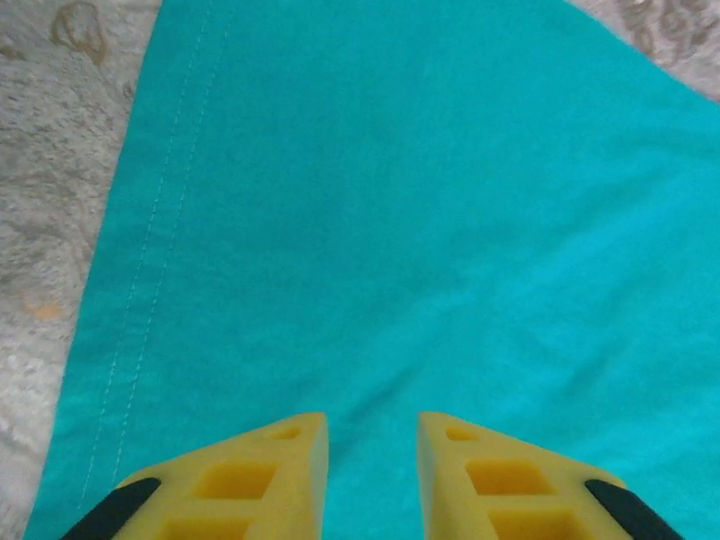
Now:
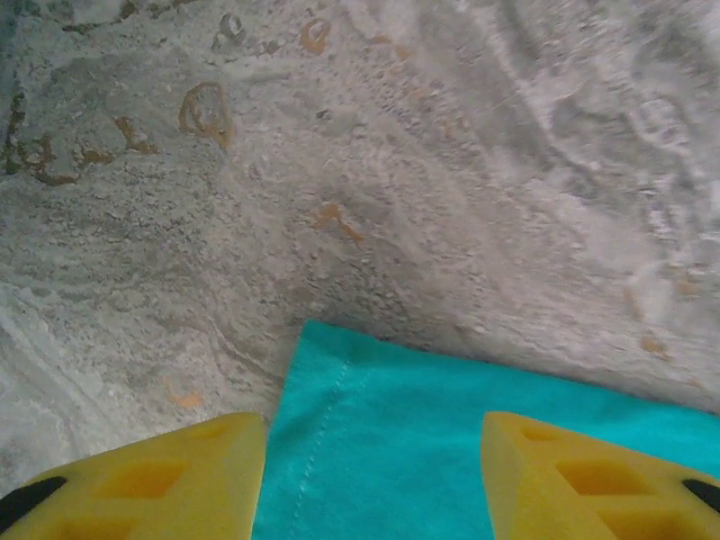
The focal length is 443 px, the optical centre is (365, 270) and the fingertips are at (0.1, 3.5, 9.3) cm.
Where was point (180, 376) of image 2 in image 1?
[37, 285]
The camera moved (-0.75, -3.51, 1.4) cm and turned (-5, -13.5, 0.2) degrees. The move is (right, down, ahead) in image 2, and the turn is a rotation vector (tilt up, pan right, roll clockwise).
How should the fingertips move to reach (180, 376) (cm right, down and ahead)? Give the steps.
In image 1: (37, 285)
Lens distortion: small
Without the rotation = (37, 285) rotated by (5, 13.5, -0.2) degrees = (177, 248)
Parallax in y = 248 − 376 = -128 px
Pixels from centre = 248 − 270 = -22 px
Depth = (focal length × move down − pixels from centre × move ahead) ÷ parallax = (443 × (-3.51) − (-22) × 1.4) ÷ (-128) = (-1554.93 − (-30.8)) ÷ (-128) = -1524.13 ÷ (-128) = 11.9 cm
Right of the camera = (x − centre x) × depth ÷ focal length = (180 − 365) × 11.9 ÷ 443 = -5.0 cm
Down from the camera = (y − centre y) × depth ÷ focal length = (376 − 270) × 11.9 ÷ 443 = 2.8 cm
Offset = (right, down, depth) − fingertips = (-5.0, 2.8, 11.9) − (0.1, 3.5, 9.3) = (-5.1, -0.7, 2.6) cm
If I closed now, would that point be between the fingertips? no
